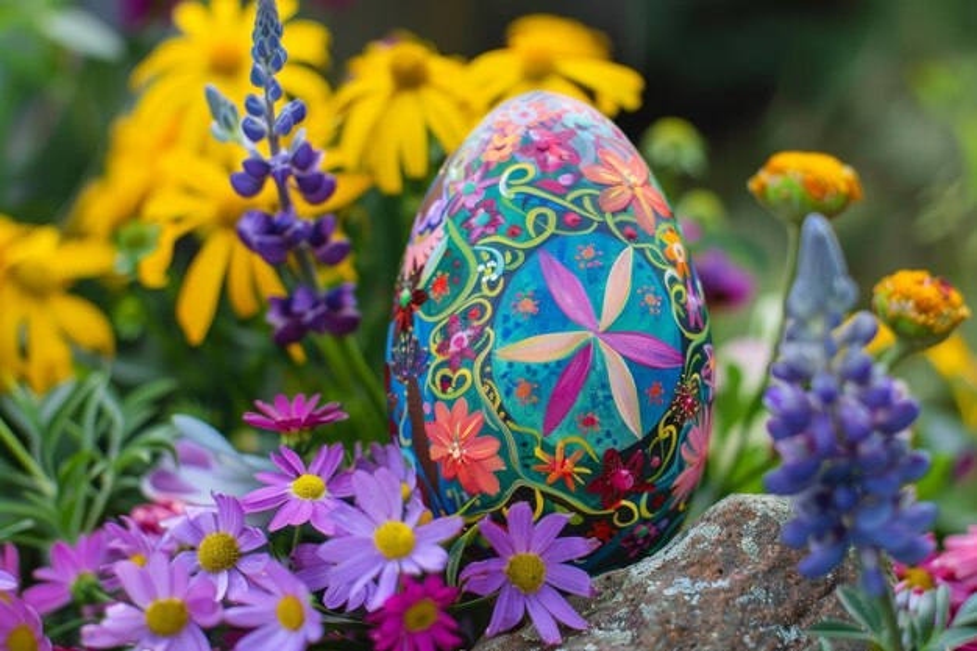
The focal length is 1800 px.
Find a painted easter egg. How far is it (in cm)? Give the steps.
Location: (551, 331)
Endpoints: (518, 97), (593, 570)
Apparent span = sqrt((593 - 518)^2 + (570 - 97)^2) = 479 px
Real span ≈ 13.0 cm
Depth = focal length * real span / apparent span = 1800 * 13.0 / 479 = 48.9 cm
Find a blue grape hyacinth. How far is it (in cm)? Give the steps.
Location: (843, 426)
Endpoints: (806, 220), (871, 592)
Apparent span = sqrt((871 - 806)^2 + (592 - 220)^2) = 378 px
Real span ≈ 8.4 cm
Depth = focal length * real span / apparent span = 1800 * 8.4 / 378 = 40.0 cm
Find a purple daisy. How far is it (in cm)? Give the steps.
Location: (531, 573)
Endpoints: (512, 505), (553, 643)
Apparent span = sqrt((553 - 512)^2 + (643 - 505)^2) = 144 px
Real span ≈ 3.7 cm
Depth = focal length * real span / apparent span = 1800 * 3.7 / 144 = 46.2 cm
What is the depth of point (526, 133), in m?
0.506
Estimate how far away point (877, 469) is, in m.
0.399
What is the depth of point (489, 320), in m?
0.481
